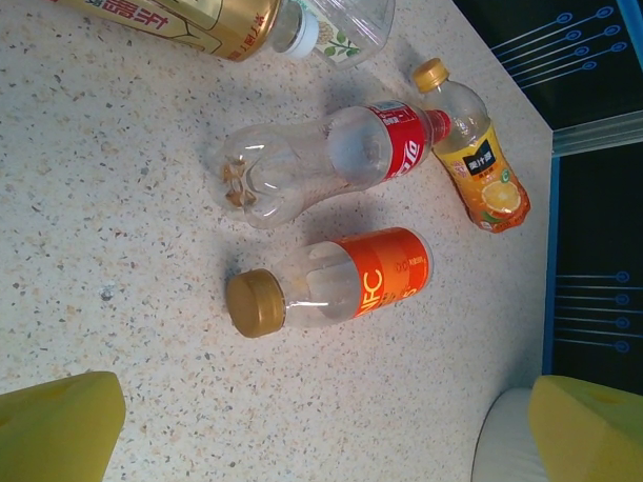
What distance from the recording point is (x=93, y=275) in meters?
0.213

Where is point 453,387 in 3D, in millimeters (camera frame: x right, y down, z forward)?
(146, 163, 451)

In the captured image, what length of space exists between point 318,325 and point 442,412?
243 mm

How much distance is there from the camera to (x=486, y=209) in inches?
17.80

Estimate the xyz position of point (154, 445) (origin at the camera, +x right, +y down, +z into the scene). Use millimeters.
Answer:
(-95, 116, 229)

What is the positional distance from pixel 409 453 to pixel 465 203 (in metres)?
0.274

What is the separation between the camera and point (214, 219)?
263 millimetres

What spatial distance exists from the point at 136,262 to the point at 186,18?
13.3 cm

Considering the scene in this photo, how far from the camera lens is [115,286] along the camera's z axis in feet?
0.723

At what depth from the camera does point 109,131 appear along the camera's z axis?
0.223m

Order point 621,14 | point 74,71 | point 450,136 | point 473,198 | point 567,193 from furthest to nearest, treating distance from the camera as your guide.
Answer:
1. point 567,193
2. point 621,14
3. point 473,198
4. point 450,136
5. point 74,71

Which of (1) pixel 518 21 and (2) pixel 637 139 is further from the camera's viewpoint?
(2) pixel 637 139

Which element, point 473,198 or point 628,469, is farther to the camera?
point 473,198

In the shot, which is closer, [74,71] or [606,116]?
[74,71]

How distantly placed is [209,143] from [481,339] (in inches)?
15.85

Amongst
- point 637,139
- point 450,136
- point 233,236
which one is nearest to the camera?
point 233,236

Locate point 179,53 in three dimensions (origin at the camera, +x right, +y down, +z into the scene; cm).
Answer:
(-8.8, -11.7, 25.3)

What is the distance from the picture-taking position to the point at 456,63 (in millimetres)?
496

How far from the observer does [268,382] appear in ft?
0.934

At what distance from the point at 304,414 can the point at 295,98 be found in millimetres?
240

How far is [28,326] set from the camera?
0.632 ft

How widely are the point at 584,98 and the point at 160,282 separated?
721mm

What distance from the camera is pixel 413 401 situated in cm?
39.8
